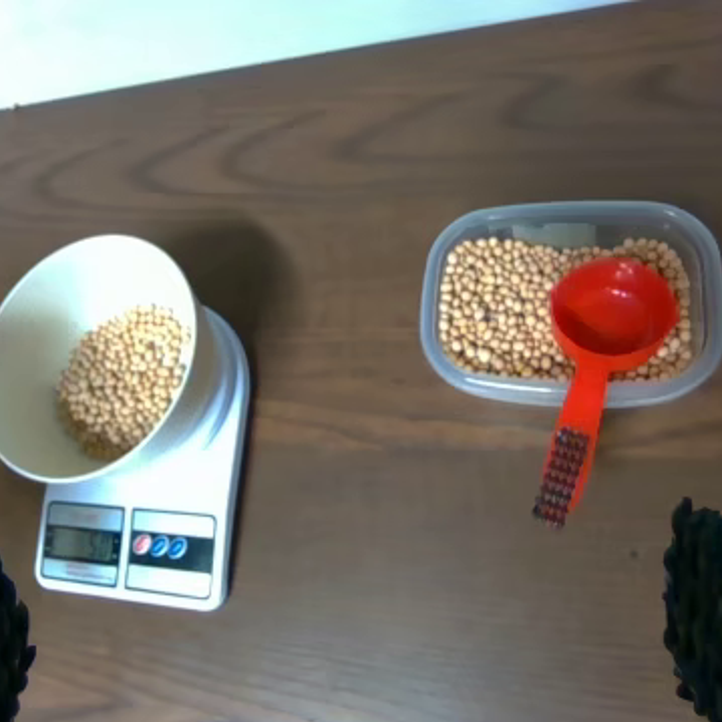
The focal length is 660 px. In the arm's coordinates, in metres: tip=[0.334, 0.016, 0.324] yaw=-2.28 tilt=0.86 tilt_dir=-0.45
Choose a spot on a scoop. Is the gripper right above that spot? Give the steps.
Scoop: at (608, 310)
Going straight down, the gripper lands at: (482, 623)
Gap right in the picture: about 0.089 m
Gap up in the picture: about 0.165 m
Picture right, in the arm's axes = (cos(yaw), sin(yaw)) = (cos(-2.28), sin(-2.28)) = (-0.651, -0.759)
Picture up, in the arm's axes = (-sin(yaw), cos(yaw)) = (0.759, -0.651)
Move = gap right * picture right + gap up * picture up = 0.089 * (-0.651, -0.759) + 0.165 * (0.759, -0.651) = (0.067, -0.175) m
New position = tip + move = (0.334, 0.016) + (0.067, -0.175) = (0.401, -0.159) m
Distance to move = sqrt(0.067^2 + (-0.175)^2) = 0.187 m
Lined up (within 0.02 m)? 0.187 >= 0.02, so no
